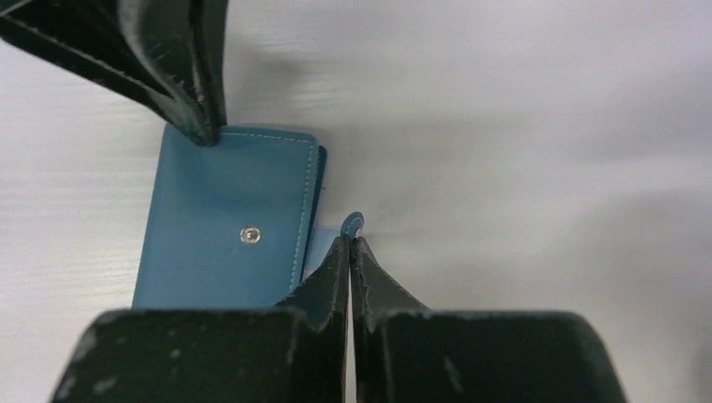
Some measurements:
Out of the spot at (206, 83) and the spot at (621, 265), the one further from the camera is the spot at (621, 265).
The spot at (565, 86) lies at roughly 21 cm from the camera.
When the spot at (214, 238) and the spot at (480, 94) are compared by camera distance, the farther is the spot at (480, 94).
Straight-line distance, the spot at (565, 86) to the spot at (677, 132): 8 cm.
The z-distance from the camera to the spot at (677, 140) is 22 cm.
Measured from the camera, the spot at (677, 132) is 22 cm away.
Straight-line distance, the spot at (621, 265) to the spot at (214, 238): 23 cm.
